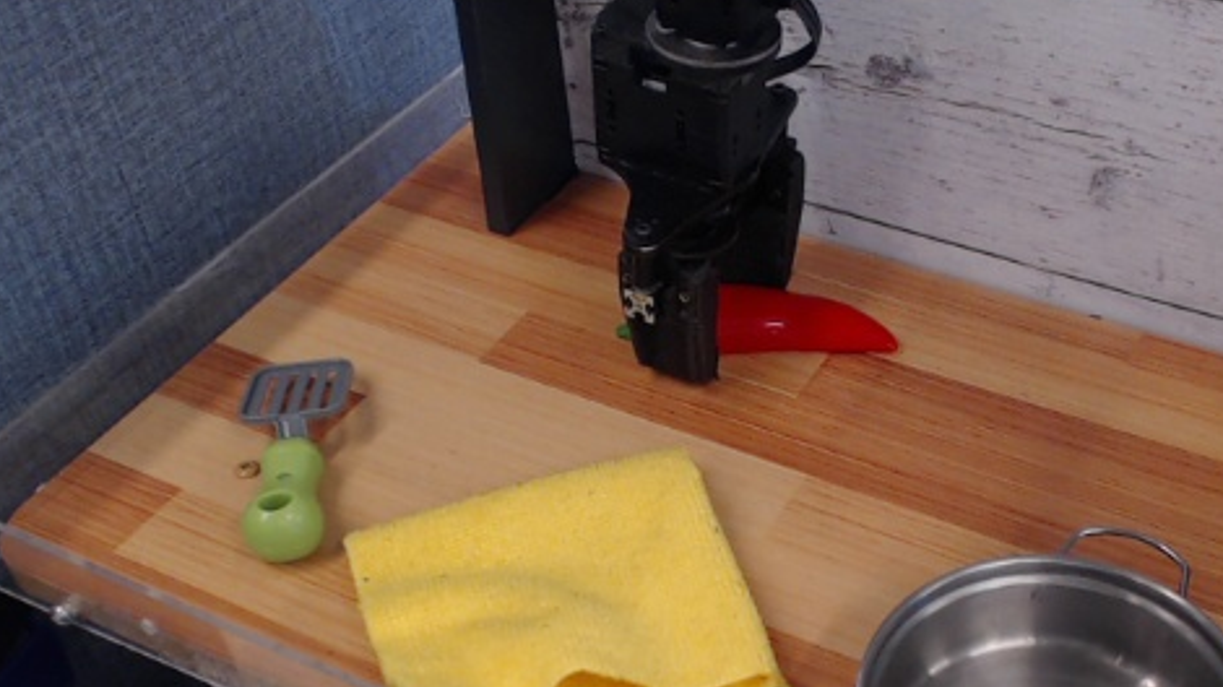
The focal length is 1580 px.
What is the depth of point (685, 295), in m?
0.478
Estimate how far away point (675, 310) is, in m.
0.484
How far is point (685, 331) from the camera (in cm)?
50.0
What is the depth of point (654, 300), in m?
0.471
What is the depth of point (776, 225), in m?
0.532
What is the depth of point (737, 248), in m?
0.545
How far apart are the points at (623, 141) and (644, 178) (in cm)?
1.3
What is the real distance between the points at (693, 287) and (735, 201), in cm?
4.8
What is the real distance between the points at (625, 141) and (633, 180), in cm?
1.3
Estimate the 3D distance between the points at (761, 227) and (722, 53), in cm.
9.4
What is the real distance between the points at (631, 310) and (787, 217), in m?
0.078
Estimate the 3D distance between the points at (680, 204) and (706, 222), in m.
0.026
